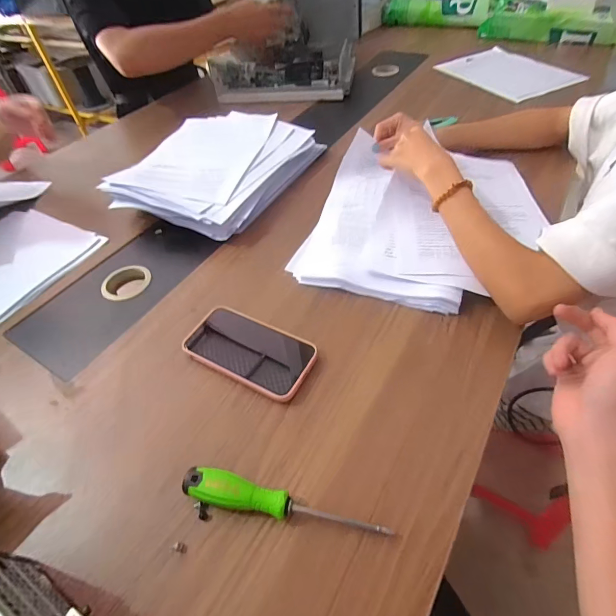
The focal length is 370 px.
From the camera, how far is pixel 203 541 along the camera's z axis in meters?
0.325

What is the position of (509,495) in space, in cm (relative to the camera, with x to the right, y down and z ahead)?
(63.5, 59.2, 117.9)

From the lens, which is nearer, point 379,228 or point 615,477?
point 615,477

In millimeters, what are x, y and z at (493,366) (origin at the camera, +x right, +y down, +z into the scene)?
(202, 63, 406)

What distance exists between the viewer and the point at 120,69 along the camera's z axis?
0.875 meters

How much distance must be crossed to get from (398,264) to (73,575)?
0.461m

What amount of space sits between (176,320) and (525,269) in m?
0.418

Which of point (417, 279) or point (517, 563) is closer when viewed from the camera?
point (417, 279)

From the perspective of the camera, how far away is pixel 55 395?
16.98 inches

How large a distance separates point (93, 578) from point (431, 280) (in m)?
0.453

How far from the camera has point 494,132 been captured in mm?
719

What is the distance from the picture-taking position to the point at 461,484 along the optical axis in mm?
334

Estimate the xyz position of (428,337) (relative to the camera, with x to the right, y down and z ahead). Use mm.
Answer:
(141, 35, 440)

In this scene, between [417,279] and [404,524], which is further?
[417,279]

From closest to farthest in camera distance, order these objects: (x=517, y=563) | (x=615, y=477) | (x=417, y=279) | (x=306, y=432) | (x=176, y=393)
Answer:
(x=615, y=477) < (x=306, y=432) < (x=176, y=393) < (x=417, y=279) < (x=517, y=563)

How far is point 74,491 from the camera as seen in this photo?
361 mm

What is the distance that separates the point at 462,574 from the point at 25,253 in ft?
3.813

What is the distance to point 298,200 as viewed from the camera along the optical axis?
639mm

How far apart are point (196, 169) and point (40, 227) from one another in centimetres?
29.3

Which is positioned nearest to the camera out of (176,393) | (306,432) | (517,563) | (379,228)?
(306,432)

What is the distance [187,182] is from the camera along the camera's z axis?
0.631 m

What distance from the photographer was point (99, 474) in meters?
0.371

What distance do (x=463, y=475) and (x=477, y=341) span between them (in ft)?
0.514
